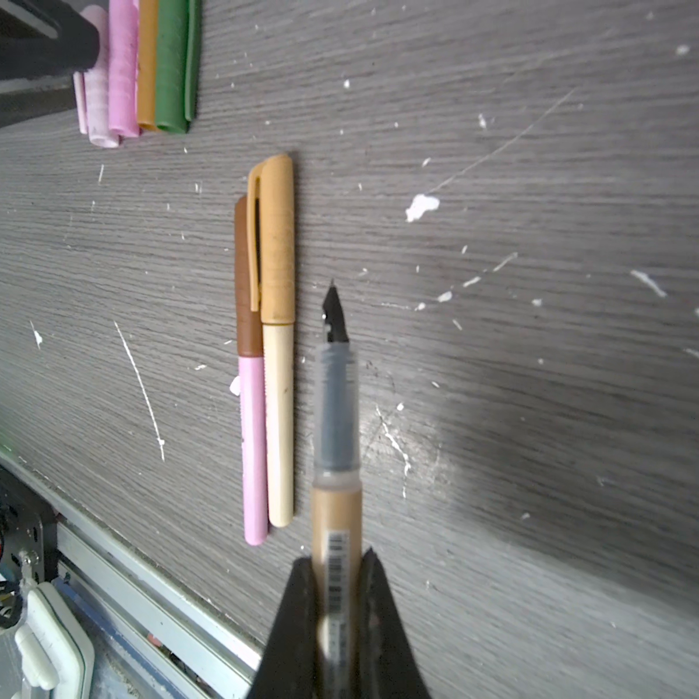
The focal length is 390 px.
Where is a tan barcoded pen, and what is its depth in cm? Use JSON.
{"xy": [338, 493], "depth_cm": 8.4}
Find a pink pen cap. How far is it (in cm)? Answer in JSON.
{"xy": [117, 71], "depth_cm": 18.0}
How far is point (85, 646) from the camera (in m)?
0.251
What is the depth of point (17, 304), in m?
0.284
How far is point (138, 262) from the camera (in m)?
0.205
